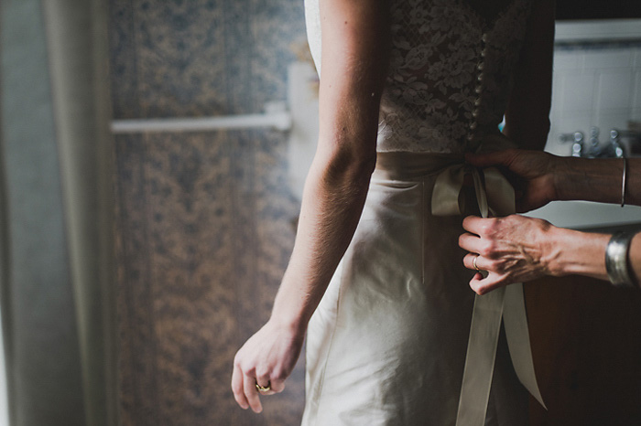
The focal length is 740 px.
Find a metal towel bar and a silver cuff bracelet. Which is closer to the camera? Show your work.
Metal towel bar: pixel (210, 122), depth ≈ 186.0 cm
Silver cuff bracelet: pixel (619, 260), depth ≈ 91.5 cm
Comparison: 91.5 < 186.0
Closer: silver cuff bracelet
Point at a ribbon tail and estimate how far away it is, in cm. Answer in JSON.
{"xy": [520, 339], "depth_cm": 104.9}
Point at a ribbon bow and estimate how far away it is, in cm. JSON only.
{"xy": [485, 191], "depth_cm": 101.1}
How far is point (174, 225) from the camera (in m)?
1.963
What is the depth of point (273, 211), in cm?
200.3
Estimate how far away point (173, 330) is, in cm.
201.8
